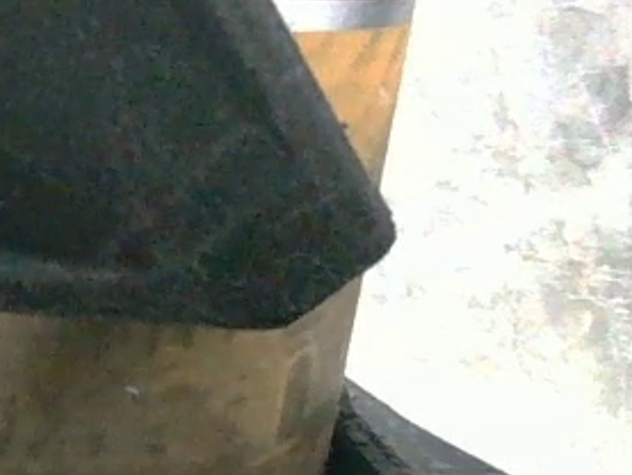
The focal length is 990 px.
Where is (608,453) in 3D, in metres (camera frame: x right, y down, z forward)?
(0.064, 0.049, 0.249)

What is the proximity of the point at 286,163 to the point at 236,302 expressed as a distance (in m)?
0.01

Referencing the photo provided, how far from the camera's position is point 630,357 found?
247 millimetres

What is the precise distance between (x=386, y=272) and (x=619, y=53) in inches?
2.86

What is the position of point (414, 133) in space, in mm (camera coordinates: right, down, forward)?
(23, -26, 262)

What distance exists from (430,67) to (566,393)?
8.5 cm

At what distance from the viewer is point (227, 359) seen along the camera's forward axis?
0.08 meters

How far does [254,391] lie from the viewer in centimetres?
8.8

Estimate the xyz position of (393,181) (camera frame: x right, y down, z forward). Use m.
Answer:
(0.018, -0.014, 0.264)

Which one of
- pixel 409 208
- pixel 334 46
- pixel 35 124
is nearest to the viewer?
pixel 35 124

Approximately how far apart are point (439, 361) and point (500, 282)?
0.03 m

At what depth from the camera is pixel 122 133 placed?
0.204 feet

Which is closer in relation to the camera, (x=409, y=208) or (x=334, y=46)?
(x=334, y=46)

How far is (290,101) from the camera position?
2.64 inches

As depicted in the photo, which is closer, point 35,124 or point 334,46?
point 35,124

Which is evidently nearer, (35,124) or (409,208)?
(35,124)

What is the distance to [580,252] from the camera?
25.0 centimetres

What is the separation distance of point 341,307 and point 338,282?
0.02m

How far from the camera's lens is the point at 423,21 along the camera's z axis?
26.1 cm

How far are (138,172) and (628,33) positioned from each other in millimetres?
203

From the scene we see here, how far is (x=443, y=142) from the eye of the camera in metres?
0.26

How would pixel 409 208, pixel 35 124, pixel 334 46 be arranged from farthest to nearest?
pixel 409 208 > pixel 334 46 > pixel 35 124

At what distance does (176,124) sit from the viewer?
0.06 meters
